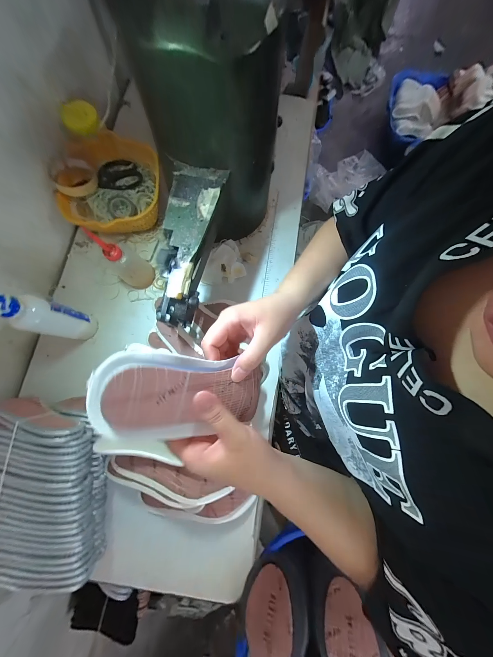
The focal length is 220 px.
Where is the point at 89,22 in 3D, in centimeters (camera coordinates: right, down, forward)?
(-32.8, -63.8, 45.5)

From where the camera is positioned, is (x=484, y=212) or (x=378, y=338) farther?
(x=378, y=338)

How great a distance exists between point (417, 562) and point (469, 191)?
0.947 feet

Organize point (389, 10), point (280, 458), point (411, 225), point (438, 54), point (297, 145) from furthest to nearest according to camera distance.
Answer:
point (438, 54), point (389, 10), point (297, 145), point (280, 458), point (411, 225)

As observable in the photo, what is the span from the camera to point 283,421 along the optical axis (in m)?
0.52

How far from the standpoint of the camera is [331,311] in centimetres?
24.8

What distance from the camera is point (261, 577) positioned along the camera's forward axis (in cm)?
39.0

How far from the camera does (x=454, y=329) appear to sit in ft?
0.53

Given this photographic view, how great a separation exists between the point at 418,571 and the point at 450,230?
0.27m

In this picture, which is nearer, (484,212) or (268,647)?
(484,212)

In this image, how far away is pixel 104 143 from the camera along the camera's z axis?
0.47 meters

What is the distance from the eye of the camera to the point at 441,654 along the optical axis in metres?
0.20

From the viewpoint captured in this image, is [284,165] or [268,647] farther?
[284,165]

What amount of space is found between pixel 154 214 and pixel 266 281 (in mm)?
286

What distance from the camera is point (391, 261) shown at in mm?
197

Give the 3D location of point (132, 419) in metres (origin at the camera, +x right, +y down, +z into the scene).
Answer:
(-0.095, 0.076, 0.182)

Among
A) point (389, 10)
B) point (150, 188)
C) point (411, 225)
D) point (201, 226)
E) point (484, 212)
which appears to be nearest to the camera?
point (484, 212)

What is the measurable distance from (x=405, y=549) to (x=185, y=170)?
52.4 cm

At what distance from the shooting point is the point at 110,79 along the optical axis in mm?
565

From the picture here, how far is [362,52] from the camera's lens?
1.35 m

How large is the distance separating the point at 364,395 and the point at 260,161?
0.47 metres

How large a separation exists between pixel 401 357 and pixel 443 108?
70.15 inches

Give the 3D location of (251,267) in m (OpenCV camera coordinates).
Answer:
(0.013, -0.146, 0.517)
